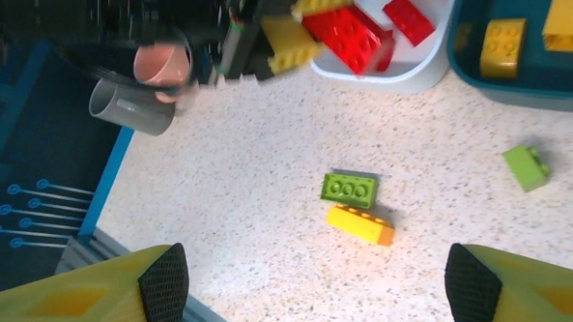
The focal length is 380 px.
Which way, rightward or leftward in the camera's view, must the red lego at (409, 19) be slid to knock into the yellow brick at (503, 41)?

rightward

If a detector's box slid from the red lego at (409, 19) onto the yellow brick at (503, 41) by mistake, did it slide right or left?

right

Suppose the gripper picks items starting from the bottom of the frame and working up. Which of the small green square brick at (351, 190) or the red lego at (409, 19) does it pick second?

the red lego

